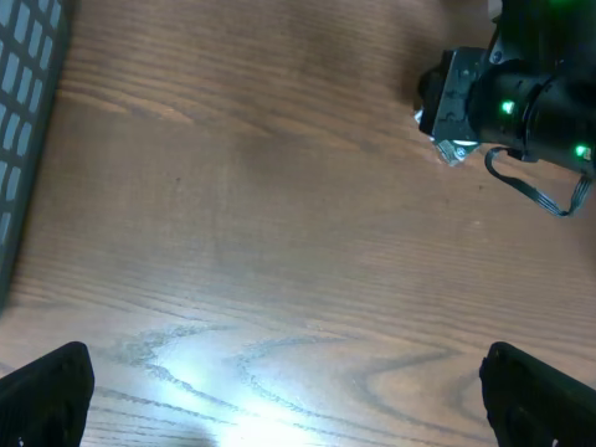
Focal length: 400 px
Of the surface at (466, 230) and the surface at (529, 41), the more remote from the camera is the surface at (466, 230).
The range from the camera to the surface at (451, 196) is 40 centimeters.
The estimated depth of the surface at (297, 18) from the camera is 40 centimeters.
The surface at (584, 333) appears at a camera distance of 41 centimeters.
